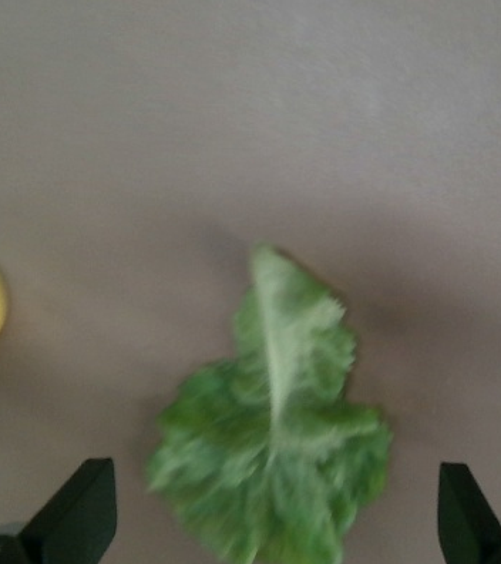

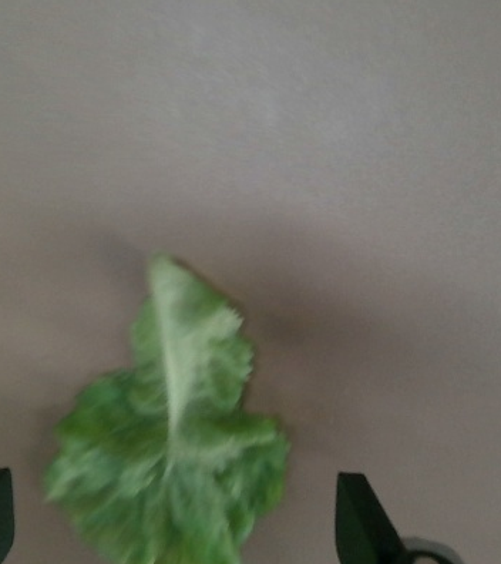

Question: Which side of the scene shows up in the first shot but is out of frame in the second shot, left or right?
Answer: left

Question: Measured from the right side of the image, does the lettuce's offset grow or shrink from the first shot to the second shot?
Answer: grow

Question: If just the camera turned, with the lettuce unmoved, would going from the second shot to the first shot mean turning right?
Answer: no

